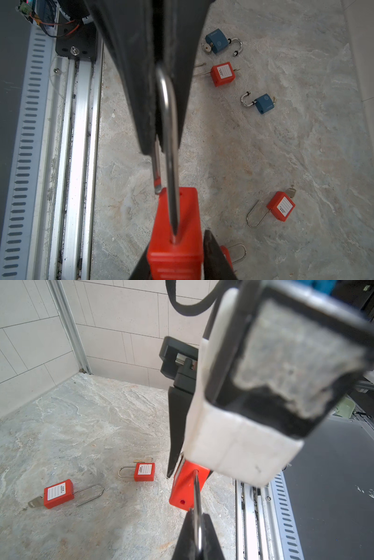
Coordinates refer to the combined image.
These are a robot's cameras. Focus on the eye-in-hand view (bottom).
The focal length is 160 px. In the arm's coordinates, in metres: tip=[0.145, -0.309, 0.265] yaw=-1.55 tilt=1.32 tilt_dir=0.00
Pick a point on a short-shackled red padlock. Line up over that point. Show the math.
Short-shackled red padlock: at (144, 471)
Going straight down, the gripper lands at: (192, 518)
Offset right in the image ≈ -0.099 m
Offset up in the image ≈ 0.186 m
Image right, in the arm's axes = (cos(yaw), sin(yaw)) = (cos(-1.55), sin(-1.55)) = (0.021, -1.000)
Image up, in the arm's axes = (-sin(yaw), cos(yaw)) = (1.000, 0.021)
Move = offset right · image right + offset up · image up = -0.099 · (0.021, -1.000) + 0.186 · (1.000, 0.021) = (0.184, 0.103) m
New position = tip + move = (0.145, -0.309) + (0.184, 0.103) = (0.329, -0.206) m
Distance to move = √(0.184² + 0.103²) = 0.211 m
Lined up before moving (within 0.02 m)? 0.211 ≥ 0.02, so no
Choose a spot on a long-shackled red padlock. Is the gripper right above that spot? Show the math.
Long-shackled red padlock: at (58, 493)
Going straight down, the gripper lands at: (192, 518)
Offset right in the image ≈ -0.262 m
Offset up in the image ≈ 0.128 m
Image right, in the arm's axes = (cos(yaw), sin(yaw)) = (cos(-1.55), sin(-1.55)) = (0.021, -1.000)
Image up, in the arm's axes = (-sin(yaw), cos(yaw)) = (1.000, 0.021)
Move = offset right · image right + offset up · image up = -0.262 · (0.021, -1.000) + 0.128 · (1.000, 0.021) = (0.122, 0.265) m
New position = tip + move = (0.145, -0.309) + (0.122, 0.265) = (0.267, -0.044) m
Distance to move = √(0.122² + 0.265²) = 0.292 m
Lined up (within 0.02 m)? 0.292 ≥ 0.02, so no
